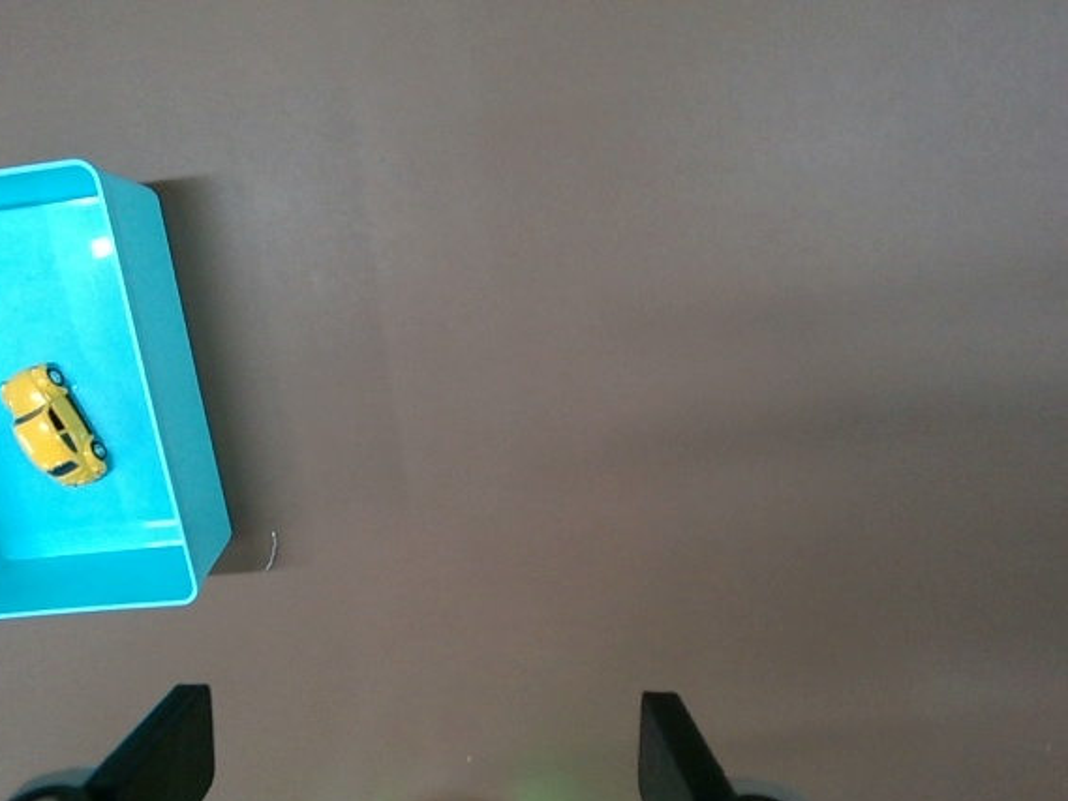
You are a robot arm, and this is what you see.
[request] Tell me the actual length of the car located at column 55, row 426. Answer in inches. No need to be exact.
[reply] My estimate is 4 inches.
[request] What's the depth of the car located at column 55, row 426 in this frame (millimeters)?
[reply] Maybe 592 millimeters.
